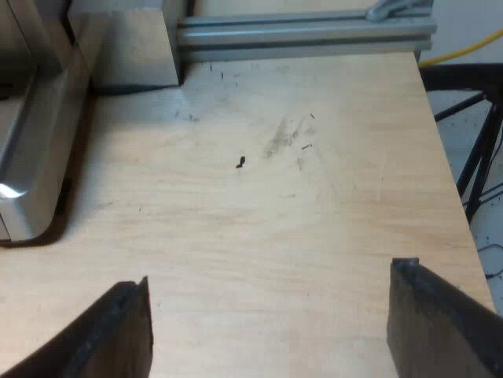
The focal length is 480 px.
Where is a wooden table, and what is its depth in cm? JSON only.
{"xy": [259, 213], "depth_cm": 35.7}
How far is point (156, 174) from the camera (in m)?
0.385
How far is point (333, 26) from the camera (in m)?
0.445
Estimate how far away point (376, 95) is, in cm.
43.0
